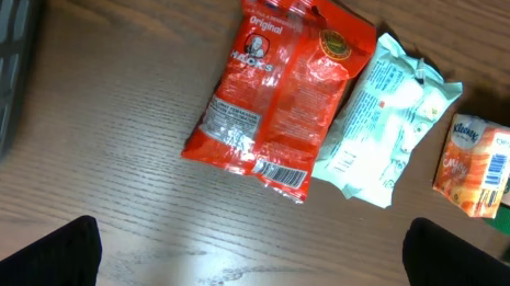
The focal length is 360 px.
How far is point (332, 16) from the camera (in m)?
0.275
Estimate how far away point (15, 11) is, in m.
0.214
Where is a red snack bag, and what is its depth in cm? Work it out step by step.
Location: (304, 46)
Edge pixels: (229, 59), (337, 101)
Span in the image = sqrt((337 - 229)^2 + (101 - 59)^2) = 116 px
Actual span ≈ 8.8 cm
Distance = focal length * actual span / span in the image = 360 * 8.8 / 116 = 27.3 cm
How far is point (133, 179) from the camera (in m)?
0.309
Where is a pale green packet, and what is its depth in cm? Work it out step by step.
Location: (398, 103)
Edge pixels: (341, 188), (423, 61)
Span in the image = sqrt((423 - 341)^2 + (188 - 61)^2) = 151 px
Actual span ≈ 12.6 cm
Distance = focal length * actual span / span in the image = 360 * 12.6 / 151 = 30.0 cm
